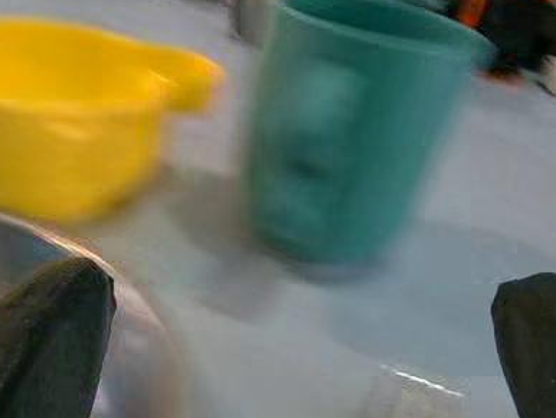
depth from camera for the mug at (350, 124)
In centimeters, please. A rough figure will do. 19 centimeters.
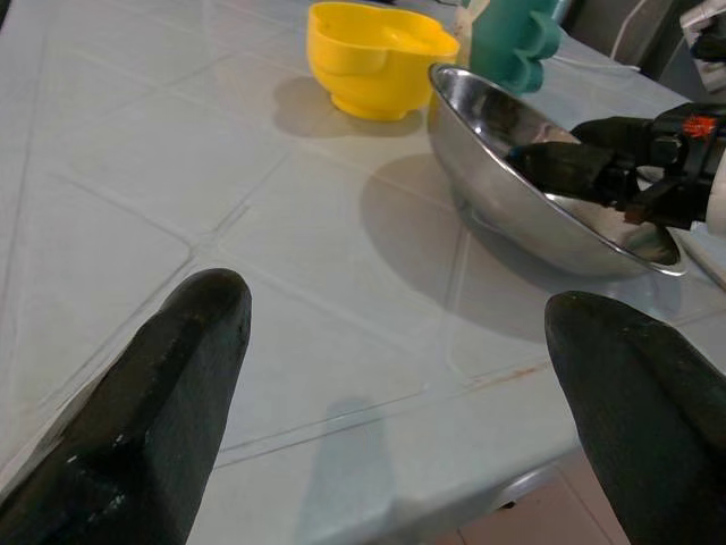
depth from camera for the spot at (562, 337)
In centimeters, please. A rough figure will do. 9 centimeters.
